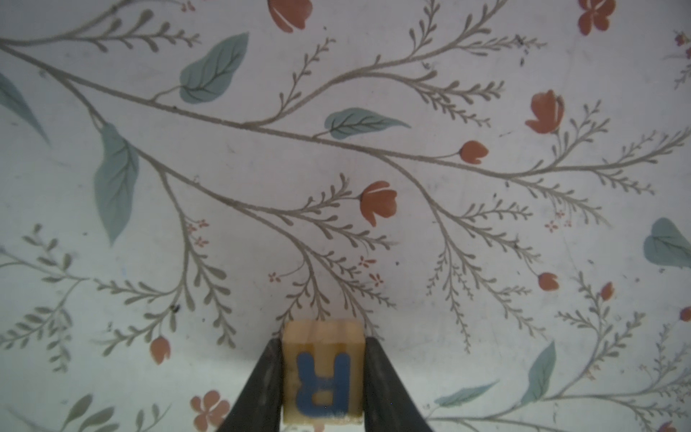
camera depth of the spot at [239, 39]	88 millimeters
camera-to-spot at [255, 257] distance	95 millimeters
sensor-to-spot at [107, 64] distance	86 millimeters
